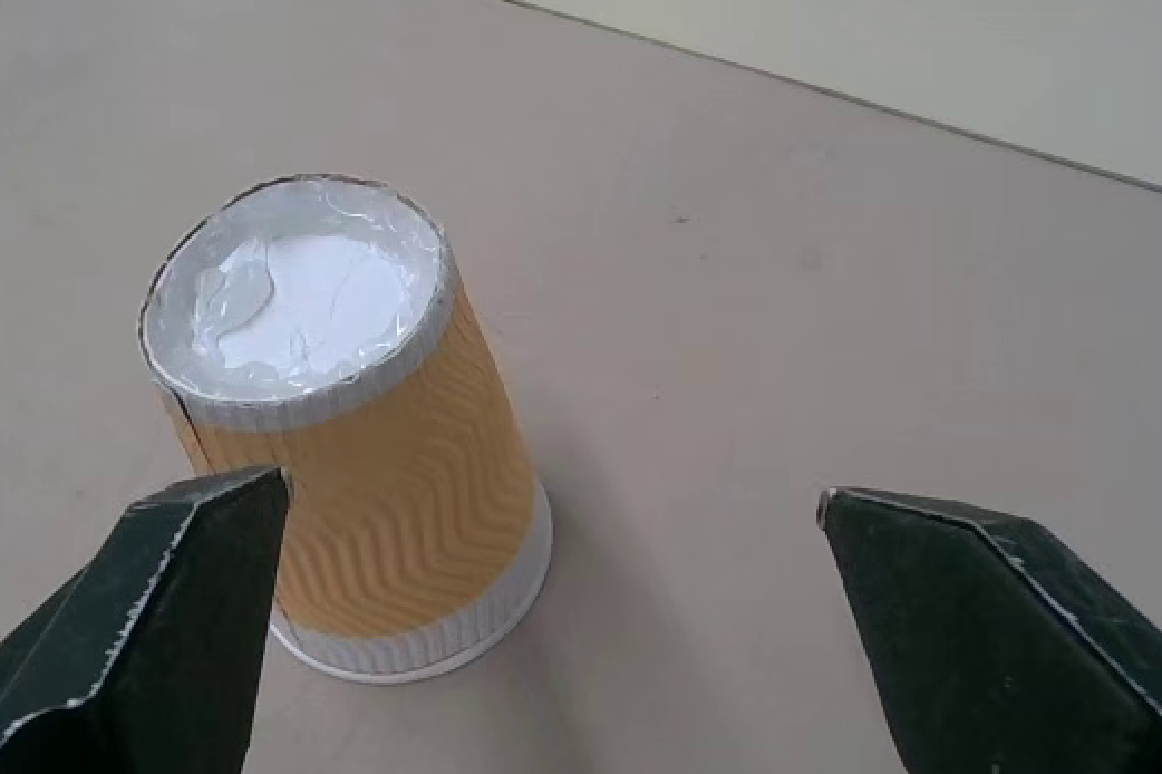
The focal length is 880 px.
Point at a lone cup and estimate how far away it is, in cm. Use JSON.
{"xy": [349, 444], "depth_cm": 14.4}
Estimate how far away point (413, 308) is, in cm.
14.5
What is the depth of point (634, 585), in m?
0.198
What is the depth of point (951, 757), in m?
0.078
